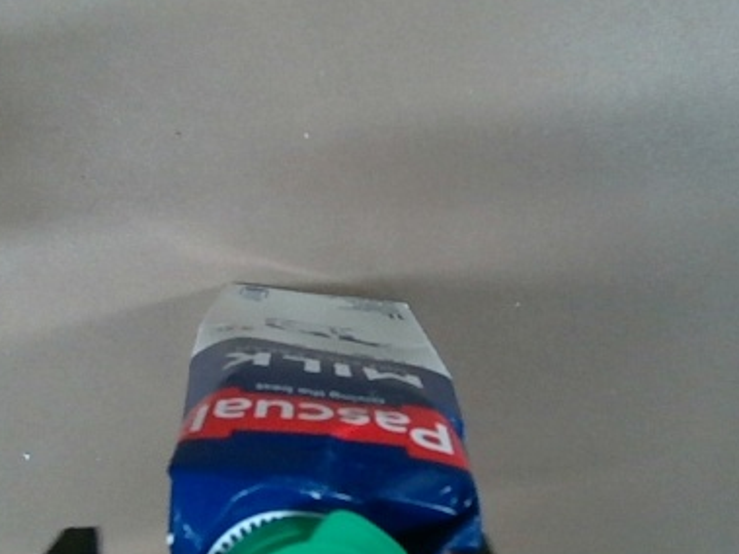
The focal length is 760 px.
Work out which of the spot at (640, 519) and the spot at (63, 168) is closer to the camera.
spot at (63, 168)
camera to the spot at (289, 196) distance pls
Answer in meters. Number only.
0.298
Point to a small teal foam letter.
small teal foam letter not found
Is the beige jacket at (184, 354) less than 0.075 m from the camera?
beige jacket not visible
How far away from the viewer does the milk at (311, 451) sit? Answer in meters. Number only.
0.131
